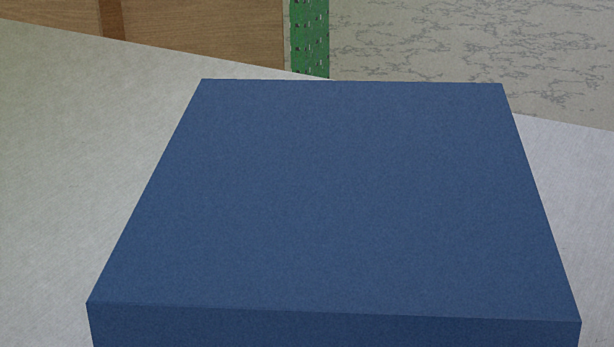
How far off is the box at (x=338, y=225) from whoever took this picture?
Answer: 38.4 cm.
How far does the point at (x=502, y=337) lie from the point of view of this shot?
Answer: 32.7 cm.
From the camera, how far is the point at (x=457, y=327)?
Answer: 32.7 cm.
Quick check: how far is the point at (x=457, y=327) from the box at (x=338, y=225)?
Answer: 8.2 cm.
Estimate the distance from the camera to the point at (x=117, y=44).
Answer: 69.9 cm.
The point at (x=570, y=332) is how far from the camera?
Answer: 32.3 cm.
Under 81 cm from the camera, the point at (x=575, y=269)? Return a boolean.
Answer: True
